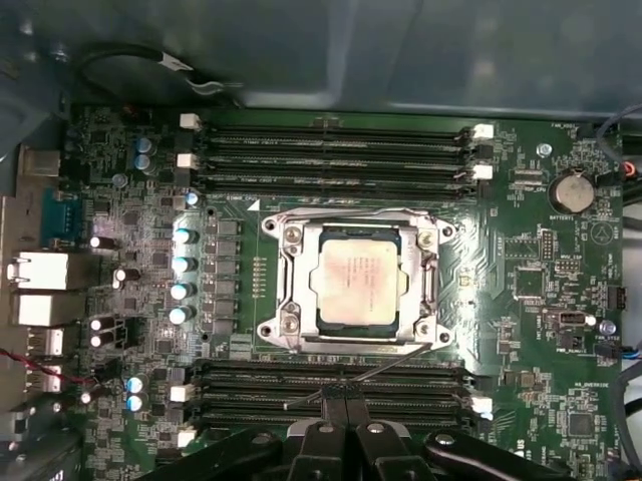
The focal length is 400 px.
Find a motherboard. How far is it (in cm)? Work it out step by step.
Pixel: (284, 251)
Edges: (86, 293), (623, 293)
Apparent size = 623 - 86 = 537 px
Actual size ≈ 28.3 cm
Distance = focal length · actual size / apparent size = 400 · 28.3 / 537 = 21.1 cm
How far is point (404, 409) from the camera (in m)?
0.204
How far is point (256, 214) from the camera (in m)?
0.212
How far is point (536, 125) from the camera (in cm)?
21.5
